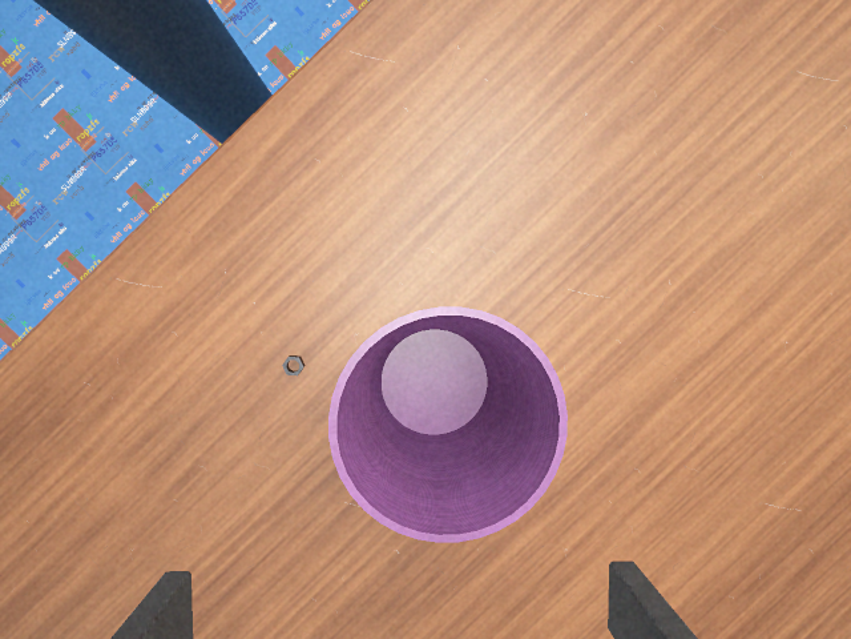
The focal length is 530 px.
which direction should the robot hand go, and how much, to face the cup straight on
(A) left 0.9 inches, up 0.3 inches
(B) right 0.9 inches, up 0.3 inches
(B) right 0.9 inches, up 0.3 inches
which direction should the robot hand go, and how much, to face the nut straight on
(A) right 2.3 inches, up 1.4 inches
(B) left 2.3 inches, down 1.4 inches
(C) left 2.3 inches, up 1.4 inches
(D) right 2.3 inches, down 1.4 inches
(C) left 2.3 inches, up 1.4 inches
which direction should the robot hand go, and how much, to face the surface at [483, 447] straight on
(A) right 1.5 inches, up 0.2 inches
(B) left 1.5 inches, up 0.2 inches
(A) right 1.5 inches, up 0.2 inches
which direction should the robot hand go, and how much, to face the surface at [670, 262] straight on
(A) right 5.6 inches, down 3.7 inches
(B) right 5.6 inches, up 3.7 inches
(C) left 5.6 inches, down 3.7 inches
(D) left 5.6 inches, up 3.7 inches
(B) right 5.6 inches, up 3.7 inches
remaining fingertip advance to the cup?
(A) 5.7 inches
(B) 11.4 inches
(A) 5.7 inches
Looking at the image, how far left or right of the fingertips is the surface at [746, 479]?
(A) left 7.5 inches
(B) right 7.5 inches
(B) right 7.5 inches
